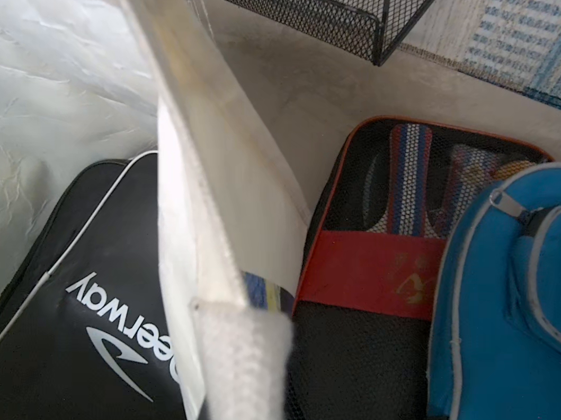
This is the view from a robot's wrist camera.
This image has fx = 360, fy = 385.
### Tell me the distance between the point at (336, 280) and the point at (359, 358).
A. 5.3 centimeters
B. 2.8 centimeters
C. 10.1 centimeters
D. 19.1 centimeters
A

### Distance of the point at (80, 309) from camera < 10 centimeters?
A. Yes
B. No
B

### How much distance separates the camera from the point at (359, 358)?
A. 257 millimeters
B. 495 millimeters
A

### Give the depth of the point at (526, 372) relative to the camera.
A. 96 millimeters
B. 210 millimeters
B

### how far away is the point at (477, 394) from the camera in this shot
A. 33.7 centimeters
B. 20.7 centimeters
B

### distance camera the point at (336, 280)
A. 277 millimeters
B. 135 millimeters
A

